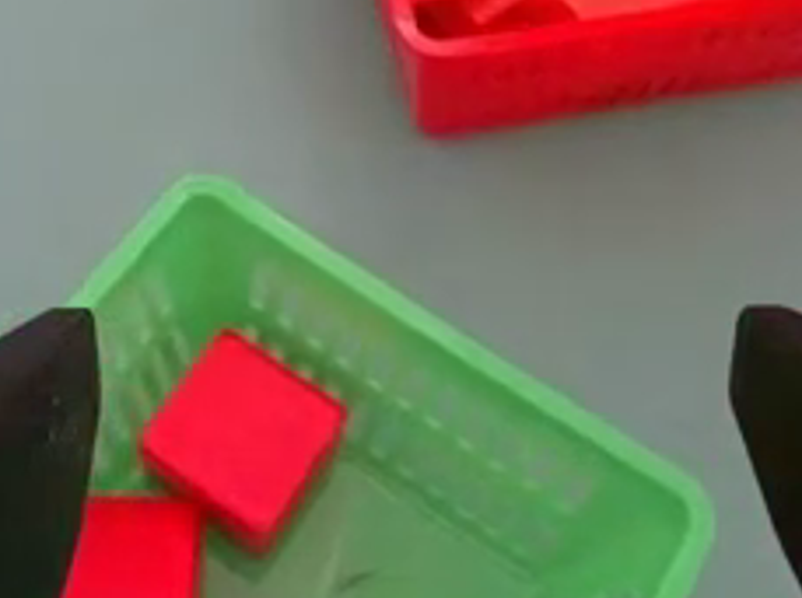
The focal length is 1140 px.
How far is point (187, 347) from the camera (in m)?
0.234
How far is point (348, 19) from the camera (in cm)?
30.7
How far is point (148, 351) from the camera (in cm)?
22.5
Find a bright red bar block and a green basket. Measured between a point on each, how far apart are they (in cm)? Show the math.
Bright red bar block: pixel (246, 428), depth ≈ 21.8 cm
Green basket: pixel (481, 571), depth ≈ 23.7 cm
Difference in the image plane ≈ 5.9 cm
Depth difference = 23.7 - 21.8 = 1.9 cm
Straight-line distance = sqrt(difference in the image plane^2 + depth difference^2) = sqrt(5.9^2 + 1.9^2) = 6.2 cm
